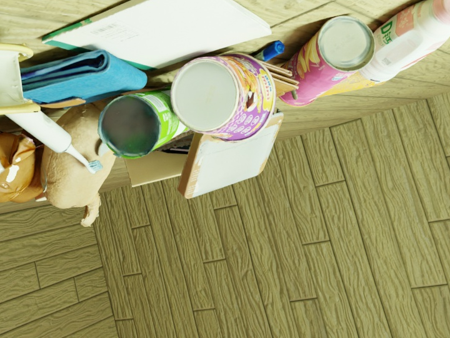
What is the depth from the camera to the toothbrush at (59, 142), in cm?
62.6
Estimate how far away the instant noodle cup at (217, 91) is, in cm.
66.8
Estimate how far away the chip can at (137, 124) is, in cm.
70.9
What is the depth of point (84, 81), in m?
0.570
